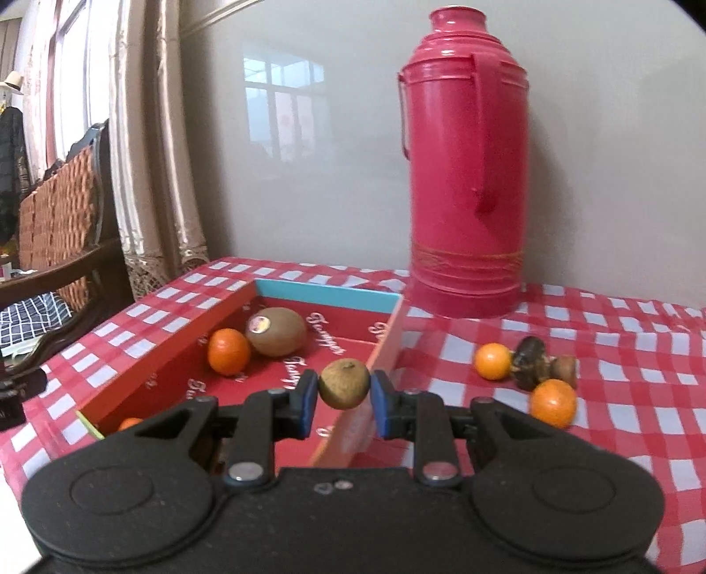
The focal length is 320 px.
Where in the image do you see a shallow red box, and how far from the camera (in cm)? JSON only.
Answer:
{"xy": [388, 340], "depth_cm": 25.1}

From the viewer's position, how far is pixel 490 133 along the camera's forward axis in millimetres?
238

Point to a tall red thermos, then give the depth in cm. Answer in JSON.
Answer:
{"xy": [468, 177], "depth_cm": 28.9}

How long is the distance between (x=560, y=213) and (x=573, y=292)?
114 millimetres

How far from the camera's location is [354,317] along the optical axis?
12.76 inches

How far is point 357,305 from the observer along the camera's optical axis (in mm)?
318

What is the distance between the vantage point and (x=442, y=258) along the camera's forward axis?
0.345m

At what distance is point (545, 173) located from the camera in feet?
1.237

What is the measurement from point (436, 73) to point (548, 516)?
34.9cm

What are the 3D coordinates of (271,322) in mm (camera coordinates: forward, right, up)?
(296, -67, -21)

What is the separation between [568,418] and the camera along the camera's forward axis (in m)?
0.184

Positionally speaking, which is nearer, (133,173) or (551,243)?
(551,243)

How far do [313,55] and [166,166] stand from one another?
36.7cm

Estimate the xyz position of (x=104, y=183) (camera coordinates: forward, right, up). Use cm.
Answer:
(61.6, -59.1, 28.6)

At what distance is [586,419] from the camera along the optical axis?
0.652ft

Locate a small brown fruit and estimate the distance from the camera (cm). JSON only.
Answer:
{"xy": [564, 365], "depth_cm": 22.7}

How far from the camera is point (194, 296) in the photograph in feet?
1.536

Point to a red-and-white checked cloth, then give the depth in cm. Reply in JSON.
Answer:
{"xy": [618, 336], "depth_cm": 26.5}

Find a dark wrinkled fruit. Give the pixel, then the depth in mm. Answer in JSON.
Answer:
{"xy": [528, 363], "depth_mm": 231}

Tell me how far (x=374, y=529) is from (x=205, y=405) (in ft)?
0.195

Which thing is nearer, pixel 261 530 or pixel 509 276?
pixel 261 530

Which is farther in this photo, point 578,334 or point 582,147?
point 582,147
